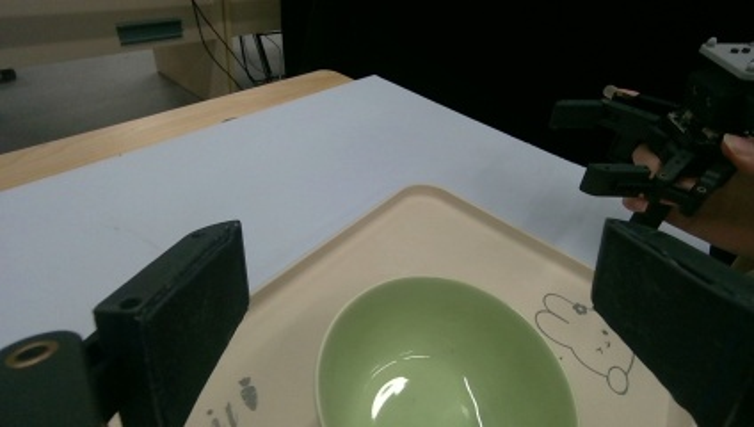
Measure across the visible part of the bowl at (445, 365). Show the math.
Physical span ≈ 11.7 cm
Edge pixels: (322, 352), (552, 352)
Apparent span = 552 - 322 = 230 px
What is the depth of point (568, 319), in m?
0.297
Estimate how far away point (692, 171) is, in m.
0.277
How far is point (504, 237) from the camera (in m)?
0.363
